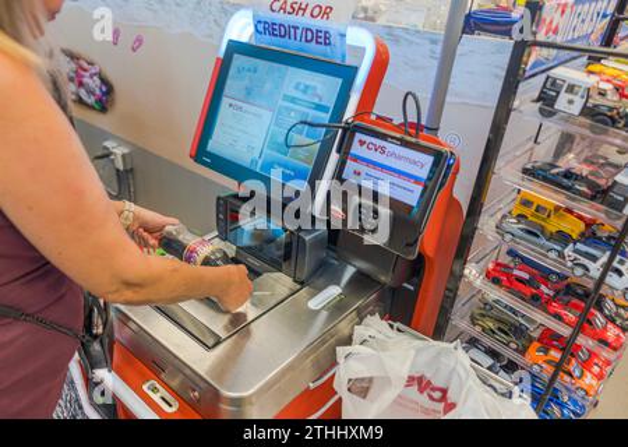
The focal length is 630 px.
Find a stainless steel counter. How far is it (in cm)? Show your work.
Pixel: (250, 342)
Opposite edges: (150, 368), (376, 309)
Span in pixels = sqrt((376 - 150)^2 + (368 - 309)^2) = 234 px
Real span: about 45.7 cm
Depth = focal length * real span / span in pixels = 630 * 45.7 / 234 = 123.0 cm
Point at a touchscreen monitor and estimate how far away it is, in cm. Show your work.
Pixel: (272, 113)
Opposite edges: (204, 165), (344, 64)
Span in pixels = sqrt((344 - 204)^2 + (165 - 64)^2) = 173 px
Real span: about 35.9 cm
Depth = focal length * real span / span in pixels = 630 * 35.9 / 173 = 130.7 cm
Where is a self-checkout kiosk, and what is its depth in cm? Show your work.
Pixel: (296, 260)
Opposite edges: (212, 416), (383, 42)
Span in pixels = sqrt((383 - 212)^2 + (416 - 42)^2) = 411 px
Real span: about 83.3 cm
Depth = focal length * real span / span in pixels = 630 * 83.3 / 411 = 127.7 cm
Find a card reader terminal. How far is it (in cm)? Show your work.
Pixel: (388, 182)
Opposite edges: (380, 129), (398, 254)
Span in pixels = sqrt((398 - 380)^2 + (254 - 129)^2) = 126 px
Real span: about 24.3 cm
Depth = focal length * real span / span in pixels = 630 * 24.3 / 126 = 121.5 cm
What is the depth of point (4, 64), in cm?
86.1
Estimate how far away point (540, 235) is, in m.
1.473
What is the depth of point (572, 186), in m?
1.381
